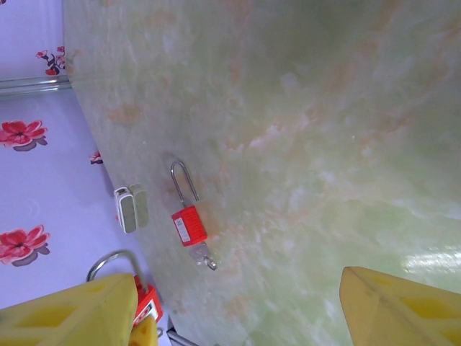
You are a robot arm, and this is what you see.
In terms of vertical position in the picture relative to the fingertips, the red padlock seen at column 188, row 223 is further up.
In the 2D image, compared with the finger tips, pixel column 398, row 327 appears lower.
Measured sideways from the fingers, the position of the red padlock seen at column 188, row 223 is 5.6 cm left.
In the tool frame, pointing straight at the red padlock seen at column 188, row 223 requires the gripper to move down.
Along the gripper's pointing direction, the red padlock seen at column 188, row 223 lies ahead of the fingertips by 21.7 cm.
